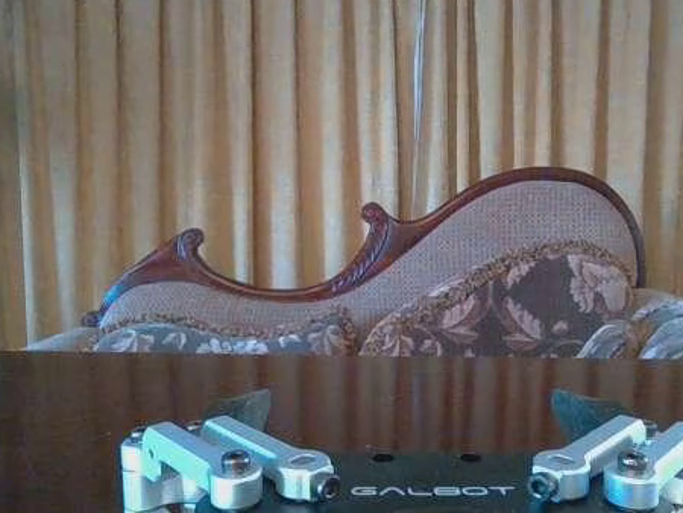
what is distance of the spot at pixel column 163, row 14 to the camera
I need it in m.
2.337
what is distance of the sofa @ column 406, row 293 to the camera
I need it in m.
1.719
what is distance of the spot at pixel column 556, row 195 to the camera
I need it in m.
1.696
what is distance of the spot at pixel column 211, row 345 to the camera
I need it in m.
1.584
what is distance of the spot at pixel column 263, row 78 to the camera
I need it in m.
2.310
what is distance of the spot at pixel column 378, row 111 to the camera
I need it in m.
2.258
